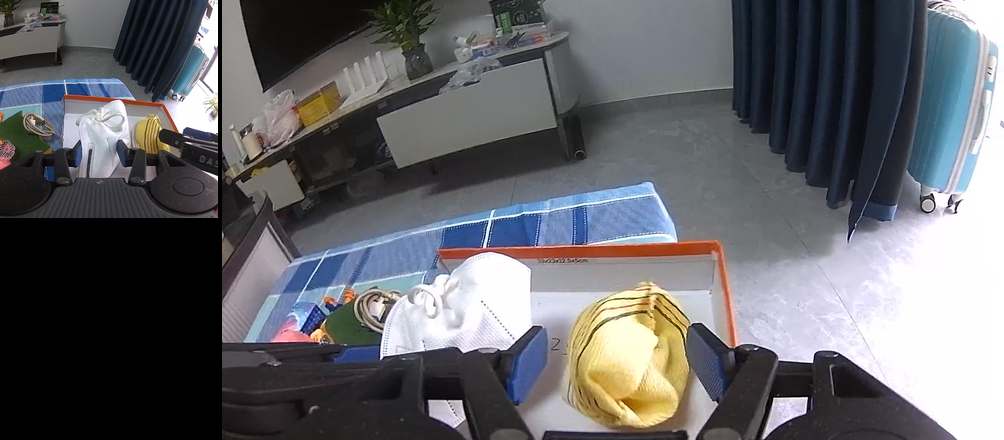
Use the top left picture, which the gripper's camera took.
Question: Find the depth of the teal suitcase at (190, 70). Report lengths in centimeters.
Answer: 100.8

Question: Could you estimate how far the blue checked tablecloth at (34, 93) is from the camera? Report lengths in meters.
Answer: 0.280

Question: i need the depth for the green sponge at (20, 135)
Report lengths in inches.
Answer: 6.6

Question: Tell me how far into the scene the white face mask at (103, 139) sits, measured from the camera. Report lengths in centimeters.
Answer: 13.9

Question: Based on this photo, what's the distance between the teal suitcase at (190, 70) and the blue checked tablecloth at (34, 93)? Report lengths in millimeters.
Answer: 1276

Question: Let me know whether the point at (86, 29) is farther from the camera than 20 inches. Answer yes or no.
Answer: yes

